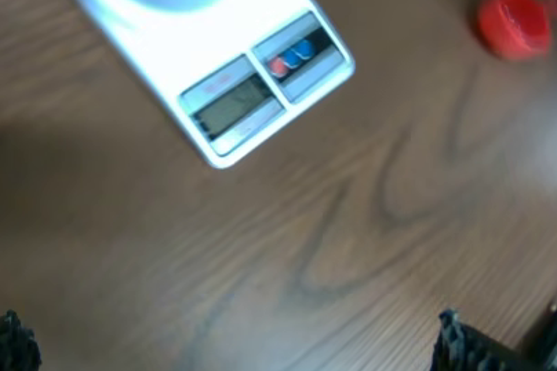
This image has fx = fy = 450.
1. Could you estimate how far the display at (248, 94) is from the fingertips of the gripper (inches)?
About 10.5 in.
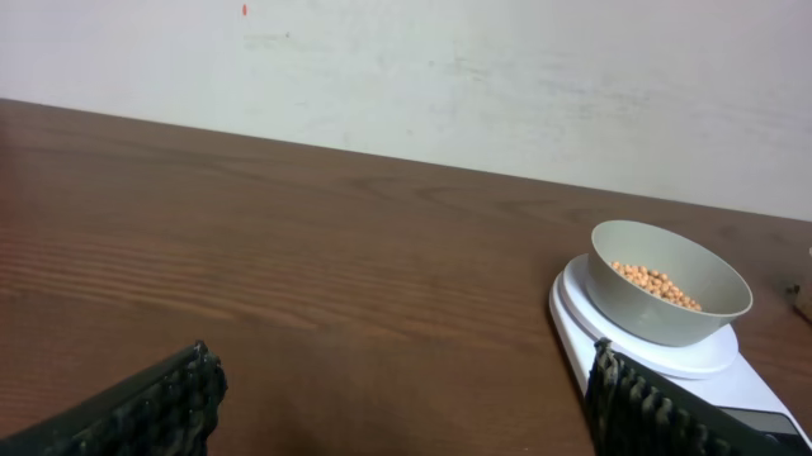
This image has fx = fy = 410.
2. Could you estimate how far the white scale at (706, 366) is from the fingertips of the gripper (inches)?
About 12.5 in.
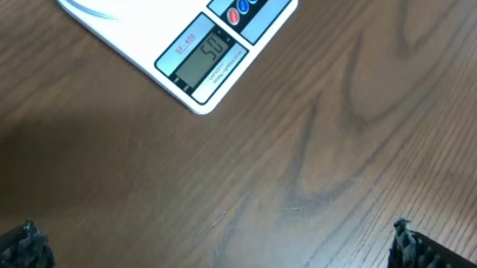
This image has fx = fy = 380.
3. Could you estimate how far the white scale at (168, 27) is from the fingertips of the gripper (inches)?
About 10.4 in.
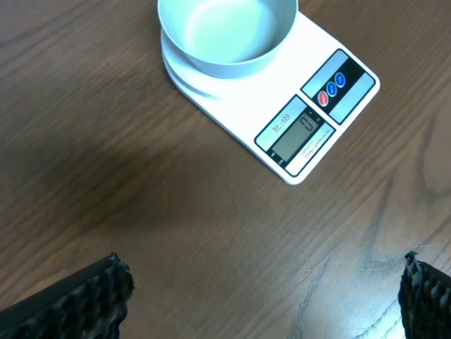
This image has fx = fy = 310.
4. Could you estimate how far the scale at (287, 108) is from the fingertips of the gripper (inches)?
About 9.2 in.
